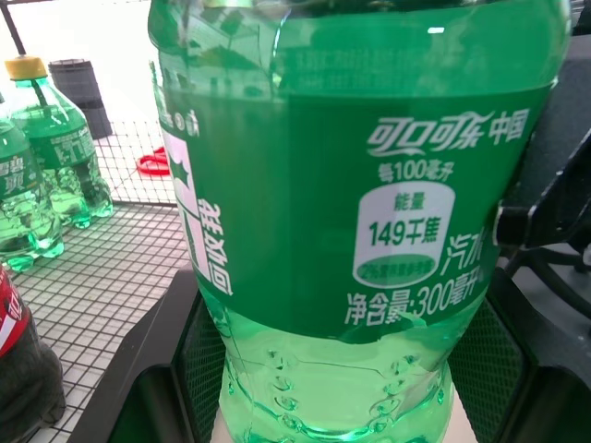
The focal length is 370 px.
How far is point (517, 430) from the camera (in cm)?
6.2
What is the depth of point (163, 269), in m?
0.32
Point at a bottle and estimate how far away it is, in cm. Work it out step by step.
Position in the image: (54, 125)
Edge pixels: (21, 56), (93, 216)
Span in the image = sqrt((93 - 21)^2 + (216 - 56)^2) = 175 px
Real span: about 15.5 cm
Depth = focal length * real span / span in the image = 370 * 15.5 / 175 = 32.8 cm
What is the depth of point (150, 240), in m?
0.36
